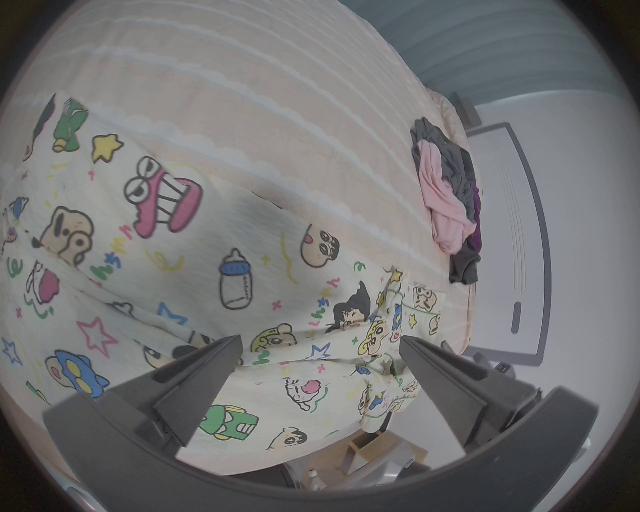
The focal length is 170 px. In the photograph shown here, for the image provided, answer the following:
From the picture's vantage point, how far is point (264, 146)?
0.130 meters

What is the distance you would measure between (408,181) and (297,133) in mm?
234

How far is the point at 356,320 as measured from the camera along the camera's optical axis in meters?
0.170

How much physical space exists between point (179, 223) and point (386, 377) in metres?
0.258

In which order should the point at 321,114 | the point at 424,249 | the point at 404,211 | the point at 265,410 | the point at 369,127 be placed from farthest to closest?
the point at 424,249, the point at 404,211, the point at 369,127, the point at 321,114, the point at 265,410

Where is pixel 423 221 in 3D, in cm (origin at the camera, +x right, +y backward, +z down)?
(21.3, -32.0, -7.2)

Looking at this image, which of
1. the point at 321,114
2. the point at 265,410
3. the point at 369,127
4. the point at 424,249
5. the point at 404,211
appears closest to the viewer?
the point at 265,410

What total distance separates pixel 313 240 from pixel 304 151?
89 millimetres

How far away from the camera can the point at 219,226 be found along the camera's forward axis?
0.361 ft

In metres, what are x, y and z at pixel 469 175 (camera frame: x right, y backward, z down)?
(0.467, -0.402, -0.252)

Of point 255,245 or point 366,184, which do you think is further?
point 366,184

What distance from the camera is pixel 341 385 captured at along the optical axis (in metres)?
0.153

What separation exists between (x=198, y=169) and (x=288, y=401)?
0.658 feet

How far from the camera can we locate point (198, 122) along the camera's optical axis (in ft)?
0.313

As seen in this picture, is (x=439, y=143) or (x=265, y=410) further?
(x=439, y=143)

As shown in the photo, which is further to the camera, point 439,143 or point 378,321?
point 439,143

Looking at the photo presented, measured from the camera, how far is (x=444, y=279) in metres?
0.413

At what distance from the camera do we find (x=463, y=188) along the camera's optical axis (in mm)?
367

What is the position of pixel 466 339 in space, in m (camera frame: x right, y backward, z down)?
(0.767, -0.677, 0.435)

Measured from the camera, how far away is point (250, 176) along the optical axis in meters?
0.123

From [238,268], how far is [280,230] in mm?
44

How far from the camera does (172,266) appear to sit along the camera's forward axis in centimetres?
9.0

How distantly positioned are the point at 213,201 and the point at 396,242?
0.778 ft
